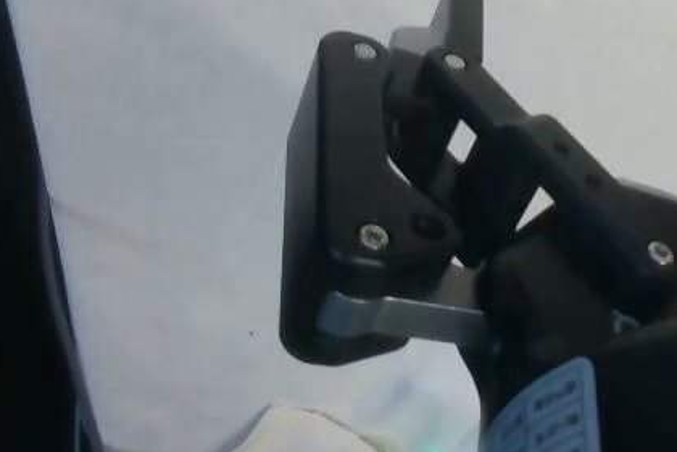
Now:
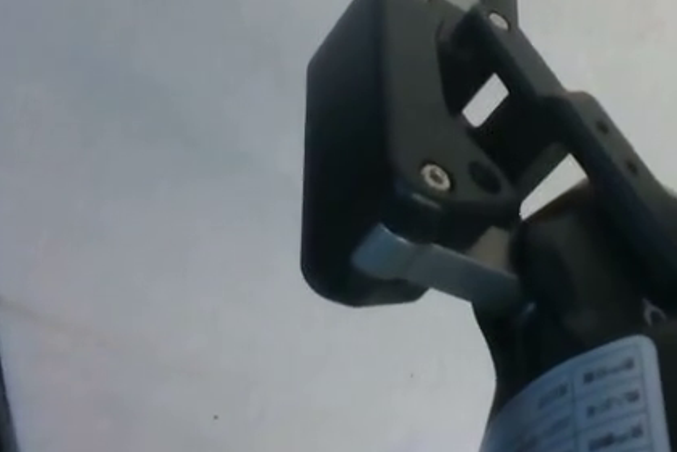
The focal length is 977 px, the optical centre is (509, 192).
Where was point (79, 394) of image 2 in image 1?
[134, 312]
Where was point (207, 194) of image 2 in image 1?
[231, 111]
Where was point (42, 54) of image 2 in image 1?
out of view
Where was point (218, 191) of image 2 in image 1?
[240, 108]
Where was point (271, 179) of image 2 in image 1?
[283, 95]
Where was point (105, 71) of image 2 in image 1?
[142, 0]
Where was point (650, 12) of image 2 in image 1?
out of view
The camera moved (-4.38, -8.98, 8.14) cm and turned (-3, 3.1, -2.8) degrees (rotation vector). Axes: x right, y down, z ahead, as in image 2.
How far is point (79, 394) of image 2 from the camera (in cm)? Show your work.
Same point in image 1: (134, 312)
Lens distortion: small
Corrected for the turn = (134, 312) rotated by (3, -3.1, 2.8) degrees = (70, 242)
Shift in y = 242 - 394 = -152 px
Pixels from centre = 242 - 192 = 50 px
Depth = (focal length * move down - pixels from centre * move ahead) / shift = (977 * (-8.98) - 50 * 8.14) / (-152) = (-8773.46 - 407) / (-152) = -9180.46 / (-152) = 60.4 cm
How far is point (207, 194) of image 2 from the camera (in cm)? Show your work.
Same point in image 1: (231, 111)
Lens distortion: small
Corrected for the turn = (231, 111) rotated by (3, -3.1, 2.8) degrees = (177, 42)
Shift in y = 42 - 194 = -152 px
Pixels from centre = 42 - 192 = -150 px
Depth = (focal length * move down - pixels from centre * move ahead) / shift = (977 * (-8.98) - (-150) * 8.14) / (-152) = (-8773.46 - (-1221)) / (-152) = -7552.46 / (-152) = 49.7 cm
